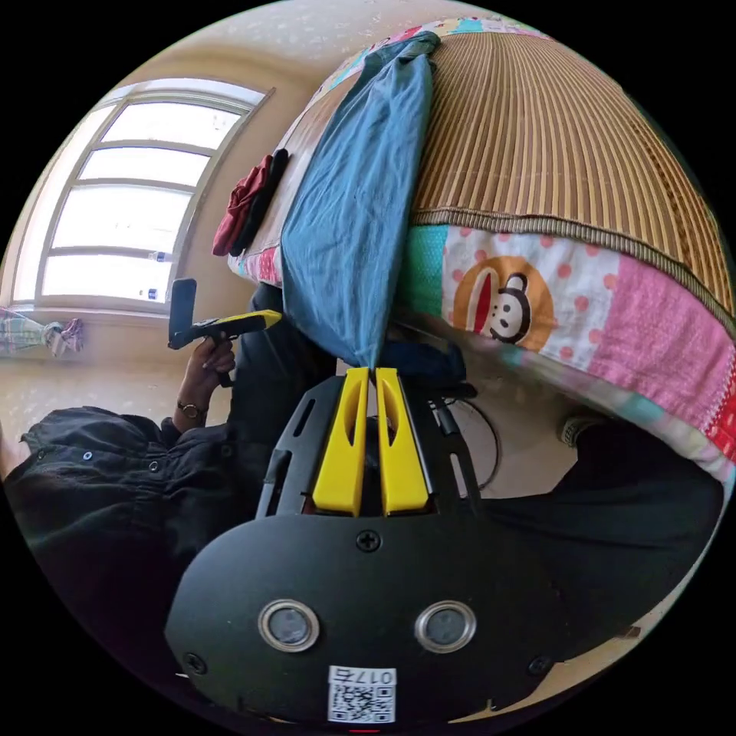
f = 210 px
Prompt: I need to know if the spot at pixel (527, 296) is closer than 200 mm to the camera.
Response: yes

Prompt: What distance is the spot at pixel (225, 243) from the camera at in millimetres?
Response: 575

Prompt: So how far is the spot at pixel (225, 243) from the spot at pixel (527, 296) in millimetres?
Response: 878

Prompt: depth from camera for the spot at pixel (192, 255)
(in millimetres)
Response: 1086

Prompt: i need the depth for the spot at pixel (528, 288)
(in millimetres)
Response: 101

